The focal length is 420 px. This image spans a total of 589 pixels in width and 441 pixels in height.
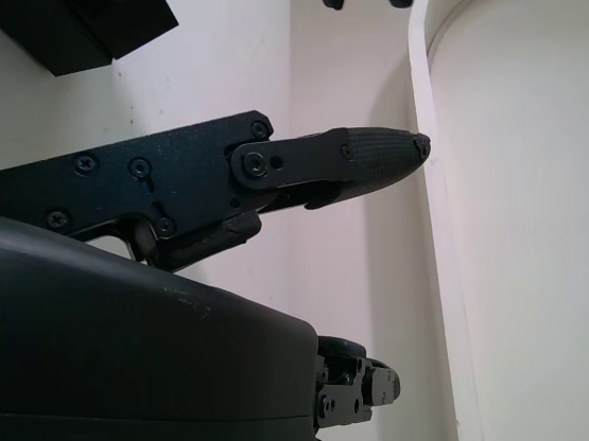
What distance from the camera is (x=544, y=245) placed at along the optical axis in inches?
30.61

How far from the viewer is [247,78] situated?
1.872 feet

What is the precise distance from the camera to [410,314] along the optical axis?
0.874 meters

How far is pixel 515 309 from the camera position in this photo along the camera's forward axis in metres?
0.753

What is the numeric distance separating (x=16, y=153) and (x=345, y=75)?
1032 mm

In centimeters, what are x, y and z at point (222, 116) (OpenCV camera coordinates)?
(-8.2, -11.9, 47.5)

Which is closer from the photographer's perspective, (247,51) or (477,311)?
(247,51)

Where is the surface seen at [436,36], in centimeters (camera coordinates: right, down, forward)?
(35.1, -45.5, 103.3)

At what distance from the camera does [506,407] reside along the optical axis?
69.8cm

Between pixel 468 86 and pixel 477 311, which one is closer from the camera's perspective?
pixel 477 311

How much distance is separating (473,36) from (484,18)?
0.059 m

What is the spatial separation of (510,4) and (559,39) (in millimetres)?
158

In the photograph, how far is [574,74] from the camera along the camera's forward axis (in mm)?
886

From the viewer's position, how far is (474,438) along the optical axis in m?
0.570

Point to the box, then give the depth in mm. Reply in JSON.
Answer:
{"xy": [64, 19], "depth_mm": 190}

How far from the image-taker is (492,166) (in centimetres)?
87.1

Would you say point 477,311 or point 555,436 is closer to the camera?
point 555,436

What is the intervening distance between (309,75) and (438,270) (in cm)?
72.2
